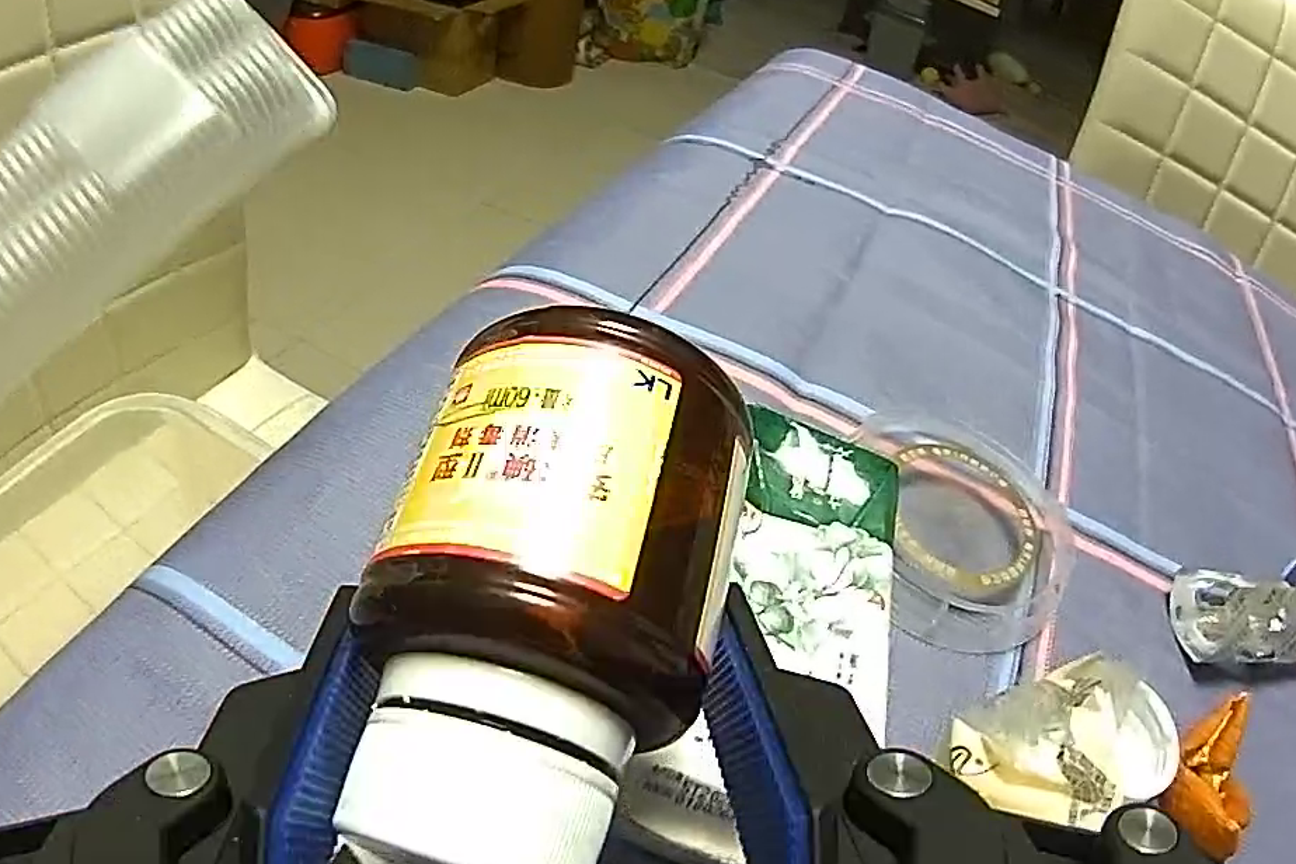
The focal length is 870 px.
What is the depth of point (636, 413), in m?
0.099
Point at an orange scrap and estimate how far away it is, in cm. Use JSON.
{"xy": [1206, 802], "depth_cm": 16.2}
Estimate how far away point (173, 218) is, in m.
0.180
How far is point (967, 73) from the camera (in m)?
2.877
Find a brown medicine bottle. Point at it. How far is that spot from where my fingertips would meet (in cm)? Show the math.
Where the fingertips would meet: at (545, 645), depth ~ 12.9 cm
Brown medicine bottle: at (543, 586), depth ~ 8.6 cm
Ahead = object depth - fingertip depth = 8.6 - 12.9 = -4.3 cm
Right of the fingertips ~ -0.1 cm
Down from the fingertips ~ -1.8 cm
Straight-line distance = sqrt(ahead**2 + right**2 + down**2) = sqrt((-4.3)**2 + (-0.1)**2 + (-1.8)**2) = 4.7 cm
